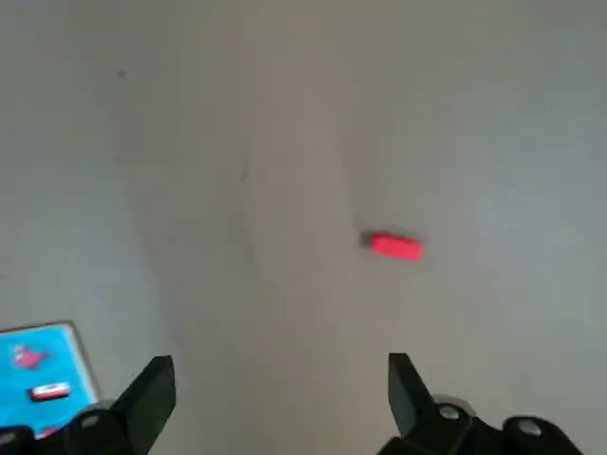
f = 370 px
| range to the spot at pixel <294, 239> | 10.0 in |
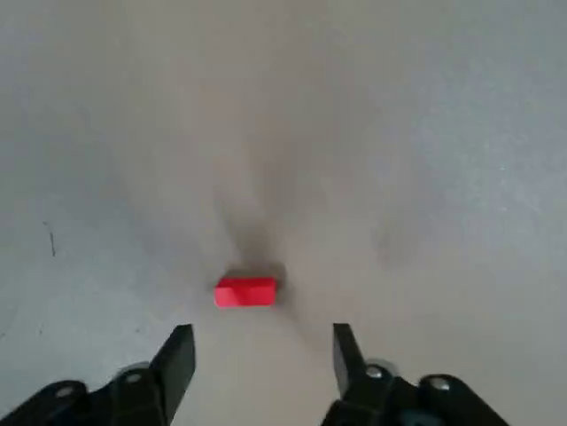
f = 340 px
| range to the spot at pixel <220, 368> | 8.2 in |
